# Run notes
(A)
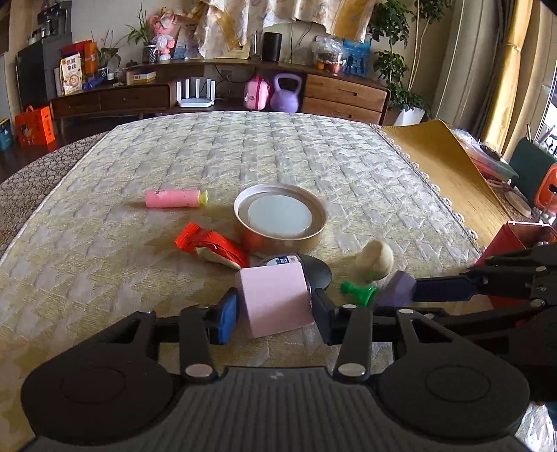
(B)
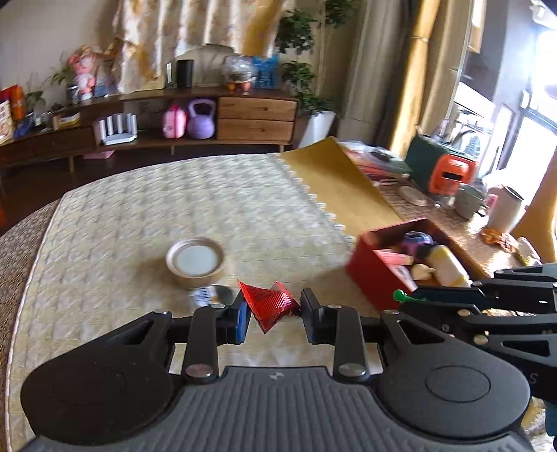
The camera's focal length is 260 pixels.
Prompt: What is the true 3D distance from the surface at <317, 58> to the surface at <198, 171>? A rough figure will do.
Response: 151 centimeters

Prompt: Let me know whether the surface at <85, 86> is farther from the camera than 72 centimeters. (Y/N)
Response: Y

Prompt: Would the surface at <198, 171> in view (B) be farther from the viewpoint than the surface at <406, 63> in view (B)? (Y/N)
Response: N

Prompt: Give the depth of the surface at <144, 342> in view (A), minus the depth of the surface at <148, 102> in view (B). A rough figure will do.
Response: -150 centimeters

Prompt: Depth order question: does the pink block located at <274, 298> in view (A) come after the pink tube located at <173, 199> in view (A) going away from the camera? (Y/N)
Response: N

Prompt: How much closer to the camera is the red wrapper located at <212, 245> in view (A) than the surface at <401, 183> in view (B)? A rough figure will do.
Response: 48 centimeters

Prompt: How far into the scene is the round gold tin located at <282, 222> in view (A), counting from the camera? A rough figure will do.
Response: 20 centimeters

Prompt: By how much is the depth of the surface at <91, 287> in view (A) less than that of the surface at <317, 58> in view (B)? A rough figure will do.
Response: 136 centimeters

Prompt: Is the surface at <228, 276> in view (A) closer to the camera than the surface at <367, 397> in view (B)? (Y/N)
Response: N

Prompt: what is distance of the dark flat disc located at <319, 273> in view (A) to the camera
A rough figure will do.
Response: 18 centimeters

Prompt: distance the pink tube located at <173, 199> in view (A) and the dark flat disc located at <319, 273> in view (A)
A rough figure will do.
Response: 14 centimeters

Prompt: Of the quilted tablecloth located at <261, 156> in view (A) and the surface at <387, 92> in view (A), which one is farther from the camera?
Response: the surface at <387, 92> in view (A)

